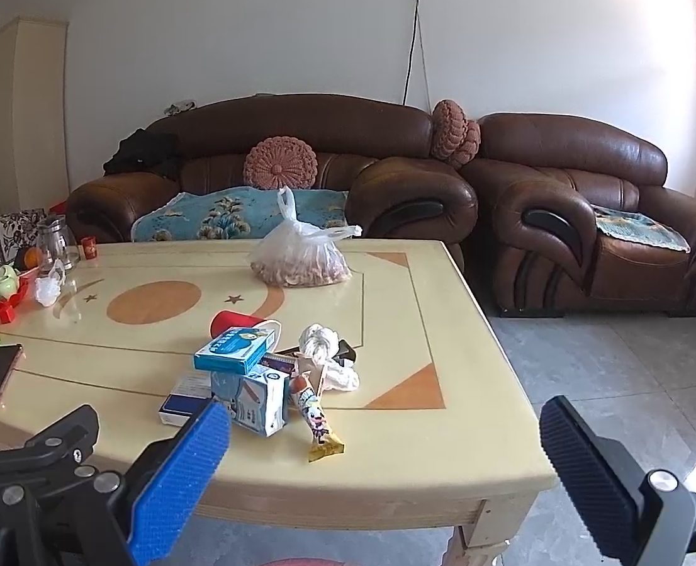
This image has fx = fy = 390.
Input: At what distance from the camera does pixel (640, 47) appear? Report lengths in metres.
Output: 1.66 m
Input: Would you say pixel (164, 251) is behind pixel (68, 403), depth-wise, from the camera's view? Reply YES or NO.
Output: YES
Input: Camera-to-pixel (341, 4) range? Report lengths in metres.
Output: 1.82 m
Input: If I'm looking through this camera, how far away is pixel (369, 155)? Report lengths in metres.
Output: 1.90 m
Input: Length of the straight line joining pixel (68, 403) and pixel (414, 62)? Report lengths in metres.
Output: 2.21 m
